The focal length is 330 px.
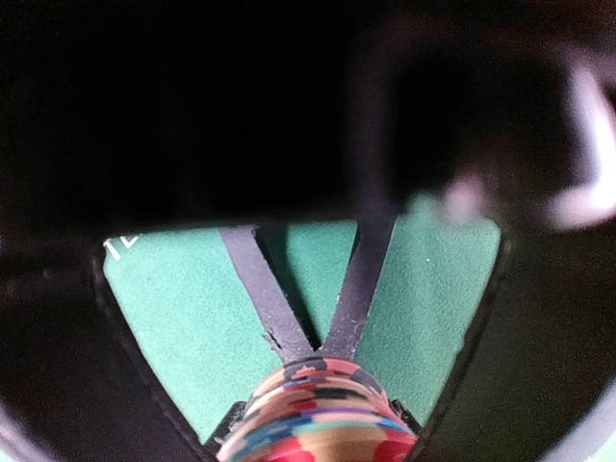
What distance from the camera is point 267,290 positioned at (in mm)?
103

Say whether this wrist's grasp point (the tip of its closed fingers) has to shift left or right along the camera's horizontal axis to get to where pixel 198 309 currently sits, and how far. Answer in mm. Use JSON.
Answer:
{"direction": "left", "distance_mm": 42}

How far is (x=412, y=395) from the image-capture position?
0.106 metres

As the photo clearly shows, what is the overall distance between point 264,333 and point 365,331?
36 millimetres

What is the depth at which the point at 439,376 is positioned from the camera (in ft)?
0.356

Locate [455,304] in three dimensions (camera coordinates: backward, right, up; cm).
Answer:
(-11.6, 5.5, -2.9)

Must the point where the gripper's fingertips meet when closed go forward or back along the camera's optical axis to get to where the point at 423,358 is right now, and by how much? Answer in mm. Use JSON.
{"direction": "forward", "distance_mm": 18}

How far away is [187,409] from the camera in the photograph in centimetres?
9.9

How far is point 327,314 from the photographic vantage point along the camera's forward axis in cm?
11.2

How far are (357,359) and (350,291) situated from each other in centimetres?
2.7

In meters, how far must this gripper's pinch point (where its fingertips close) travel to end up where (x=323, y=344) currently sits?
0.020

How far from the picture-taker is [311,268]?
0.116m

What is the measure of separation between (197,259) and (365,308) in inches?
2.43

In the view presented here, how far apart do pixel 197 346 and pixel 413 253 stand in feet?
0.284

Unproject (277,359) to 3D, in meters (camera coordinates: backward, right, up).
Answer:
(-0.107, -0.012, -0.045)

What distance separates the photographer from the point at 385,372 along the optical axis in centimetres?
10.8

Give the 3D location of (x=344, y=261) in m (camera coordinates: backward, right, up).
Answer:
(-0.117, 0.011, -0.012)

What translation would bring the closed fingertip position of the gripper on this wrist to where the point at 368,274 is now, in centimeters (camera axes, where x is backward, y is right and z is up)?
(-1.3, 1.6, 4.0)

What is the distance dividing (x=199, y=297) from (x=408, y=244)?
0.262 ft

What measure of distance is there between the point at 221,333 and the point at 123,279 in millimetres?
44

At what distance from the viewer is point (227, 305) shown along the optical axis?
0.111 metres

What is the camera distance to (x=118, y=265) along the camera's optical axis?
111 mm
